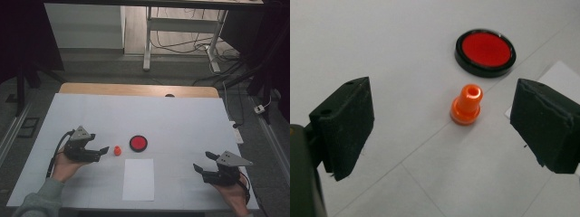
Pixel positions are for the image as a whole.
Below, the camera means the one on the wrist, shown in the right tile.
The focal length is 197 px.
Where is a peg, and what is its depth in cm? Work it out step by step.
Position in the image: (467, 104)
Endpoints: (452, 102), (479, 106)
Size in pixels = √((479 - 452)² + (106 - 102)²) = 27 px
Real size ≈ 2.4 cm
Depth = focal length × real size / size in pixels = 197 × 2.4 / 27 = 17.5 cm
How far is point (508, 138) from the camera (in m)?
0.179
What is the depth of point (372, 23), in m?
0.249
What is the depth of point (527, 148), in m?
0.175
